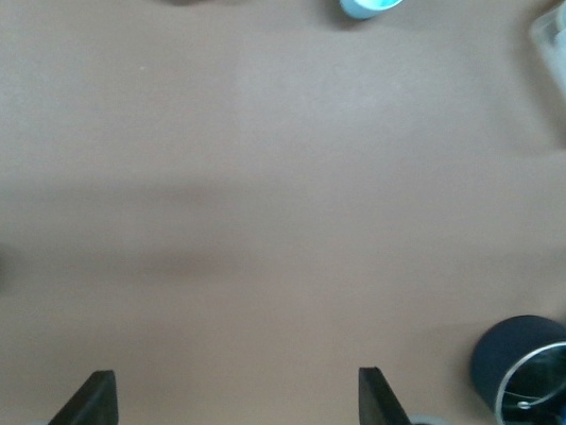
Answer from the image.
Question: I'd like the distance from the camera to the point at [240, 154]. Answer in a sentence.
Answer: Measured from the camera, the point at [240, 154] is 54.4 cm away.

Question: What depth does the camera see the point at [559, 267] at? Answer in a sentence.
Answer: From where the picture was taken, the point at [559, 267] is about 58.8 cm away.

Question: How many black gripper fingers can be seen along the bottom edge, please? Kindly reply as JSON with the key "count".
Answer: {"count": 2}

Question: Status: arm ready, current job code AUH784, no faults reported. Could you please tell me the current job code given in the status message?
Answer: The current job code is AUH784.

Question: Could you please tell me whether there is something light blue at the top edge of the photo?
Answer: Yes, there is.

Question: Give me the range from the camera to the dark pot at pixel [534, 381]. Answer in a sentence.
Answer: From where the picture was taken, the dark pot at pixel [534, 381] is about 53.9 cm away.

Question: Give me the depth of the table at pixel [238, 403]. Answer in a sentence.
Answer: The distance from the camera to the table at pixel [238, 403] comes out to 61.3 cm.

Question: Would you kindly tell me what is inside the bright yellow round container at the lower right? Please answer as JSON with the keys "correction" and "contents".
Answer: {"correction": "The round container at the lower right is dark, not bright yellow.", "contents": "unclear"}

